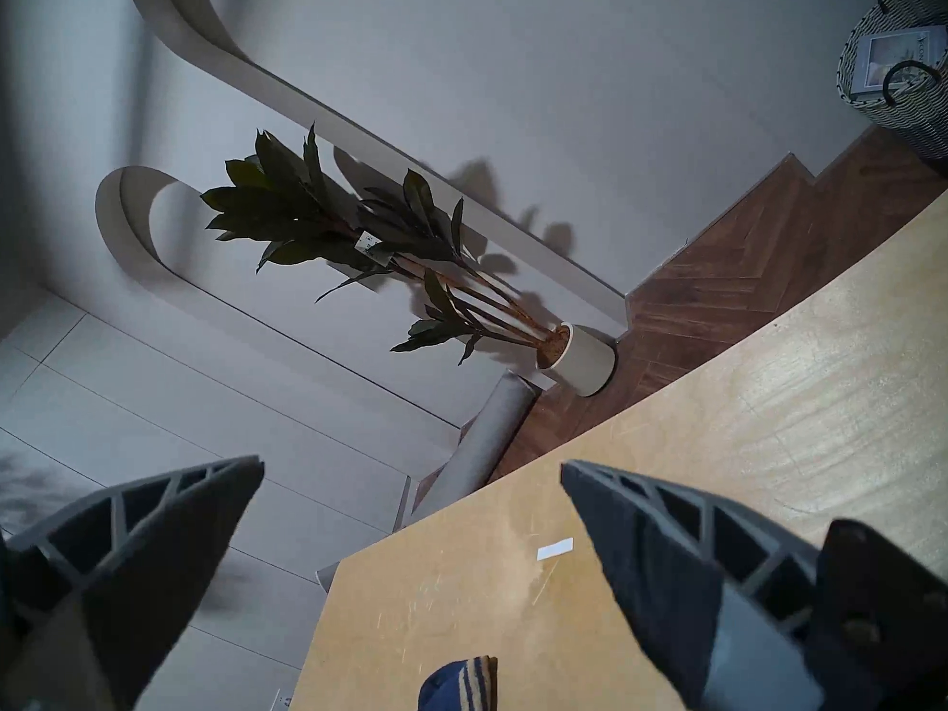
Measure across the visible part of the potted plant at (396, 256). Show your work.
Physical size ≈ 146.7 cm
Endpoints: (232, 160), (606, 380)
Size in the image = √((606 - 232)² + (380 - 160)²) = 434 px
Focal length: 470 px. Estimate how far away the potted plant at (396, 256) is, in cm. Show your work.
Distance = focal length · physical size / size in the image = 470 · 146.7 / 434 = 158.9 cm
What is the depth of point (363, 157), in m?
1.584
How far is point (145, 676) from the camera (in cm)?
6.9
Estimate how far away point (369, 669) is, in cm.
56.4
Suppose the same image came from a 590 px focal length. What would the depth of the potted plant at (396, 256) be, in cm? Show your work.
Distance = focal length · physical size / size in the image = 590 · 146.7 / 434 = 199.4 cm
